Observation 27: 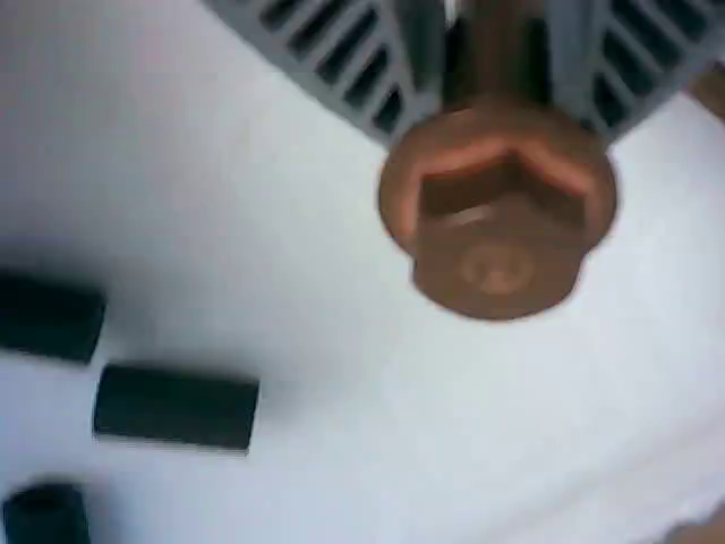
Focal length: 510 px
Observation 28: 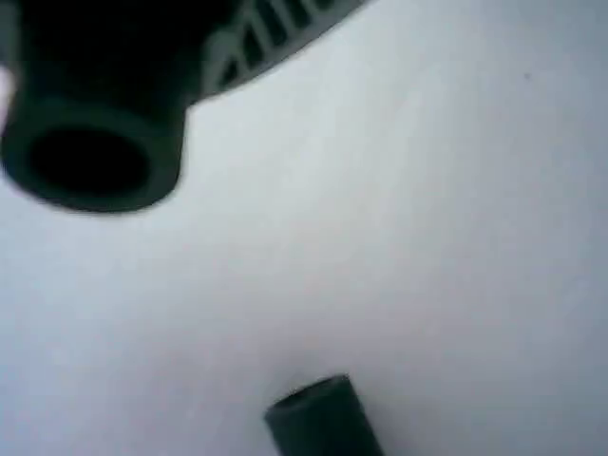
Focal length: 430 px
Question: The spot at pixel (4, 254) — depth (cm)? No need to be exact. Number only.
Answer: 20

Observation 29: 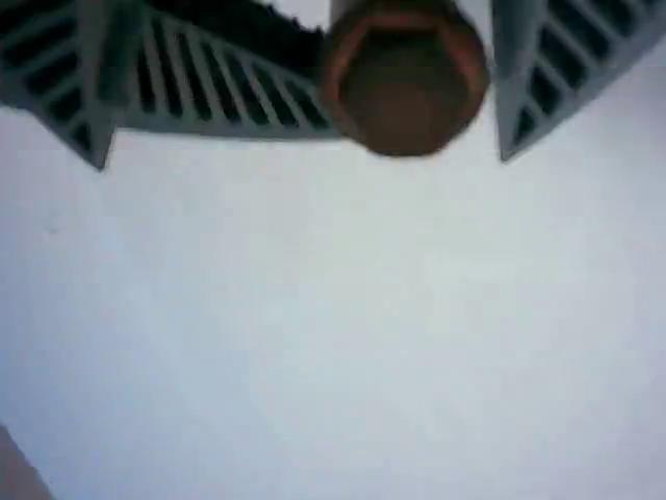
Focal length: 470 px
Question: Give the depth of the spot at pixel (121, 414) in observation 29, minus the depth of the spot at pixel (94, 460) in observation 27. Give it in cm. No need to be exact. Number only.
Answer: -5

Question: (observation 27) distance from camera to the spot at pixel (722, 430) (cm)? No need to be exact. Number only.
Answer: 22

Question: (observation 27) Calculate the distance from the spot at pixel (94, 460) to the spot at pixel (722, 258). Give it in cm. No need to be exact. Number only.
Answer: 32

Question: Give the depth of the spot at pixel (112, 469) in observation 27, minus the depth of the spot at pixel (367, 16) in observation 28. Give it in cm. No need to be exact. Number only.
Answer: 4

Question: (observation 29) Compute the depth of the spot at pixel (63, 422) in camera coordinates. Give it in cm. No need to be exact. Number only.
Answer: 20

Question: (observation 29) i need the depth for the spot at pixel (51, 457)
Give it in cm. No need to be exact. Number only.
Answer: 19

